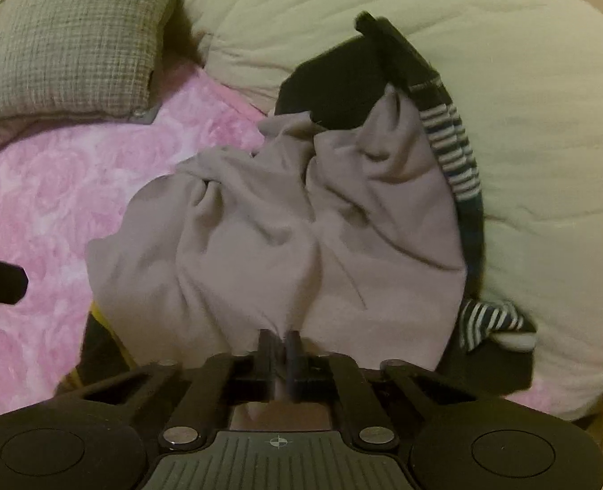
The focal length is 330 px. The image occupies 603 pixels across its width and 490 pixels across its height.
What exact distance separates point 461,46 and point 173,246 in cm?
28.7

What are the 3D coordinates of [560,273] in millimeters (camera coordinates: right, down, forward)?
(218, 21, 217)

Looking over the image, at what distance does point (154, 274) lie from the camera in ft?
0.684

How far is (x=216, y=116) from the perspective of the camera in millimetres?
425

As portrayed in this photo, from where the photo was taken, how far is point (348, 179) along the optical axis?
0.877 feet

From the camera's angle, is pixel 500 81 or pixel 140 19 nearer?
pixel 500 81

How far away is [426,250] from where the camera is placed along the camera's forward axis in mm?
248

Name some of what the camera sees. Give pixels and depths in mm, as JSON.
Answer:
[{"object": "pink blanket", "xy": [33, 196], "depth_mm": 350}, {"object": "grey-lilac garment", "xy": [279, 227], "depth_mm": 233}]

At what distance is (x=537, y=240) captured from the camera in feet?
0.742

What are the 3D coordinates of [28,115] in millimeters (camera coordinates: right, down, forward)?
(-442, -222, 382)

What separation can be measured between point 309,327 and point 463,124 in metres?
0.208

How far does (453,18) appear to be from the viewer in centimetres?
22.0

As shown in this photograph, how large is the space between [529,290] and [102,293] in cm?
33.6

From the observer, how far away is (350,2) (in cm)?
28.5

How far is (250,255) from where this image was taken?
8.75 inches

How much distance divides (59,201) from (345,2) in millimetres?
416

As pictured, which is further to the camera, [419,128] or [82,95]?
[82,95]
